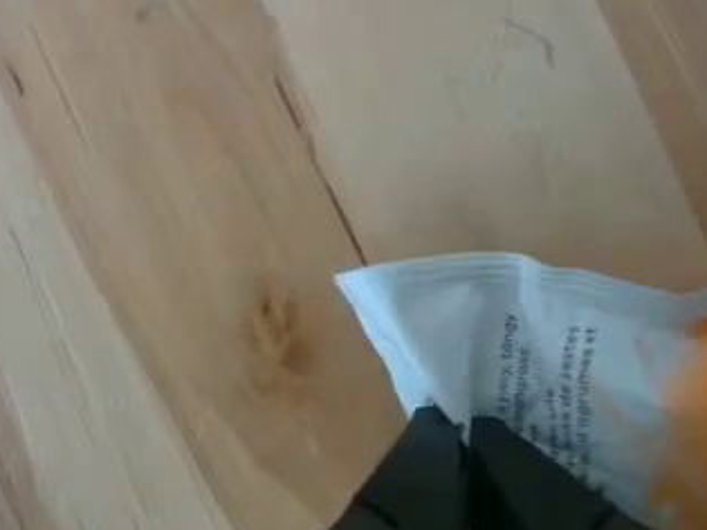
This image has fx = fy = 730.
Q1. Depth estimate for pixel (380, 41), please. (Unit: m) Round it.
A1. That's 0.10 m.

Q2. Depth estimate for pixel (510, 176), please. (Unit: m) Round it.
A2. That's 0.10 m.

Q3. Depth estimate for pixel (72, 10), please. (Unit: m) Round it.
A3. That's 0.11 m.

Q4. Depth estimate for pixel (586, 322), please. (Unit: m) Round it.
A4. That's 0.09 m.

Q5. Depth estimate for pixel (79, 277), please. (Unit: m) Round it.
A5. That's 0.12 m.

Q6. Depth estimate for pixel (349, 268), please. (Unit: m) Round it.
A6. That's 0.11 m.

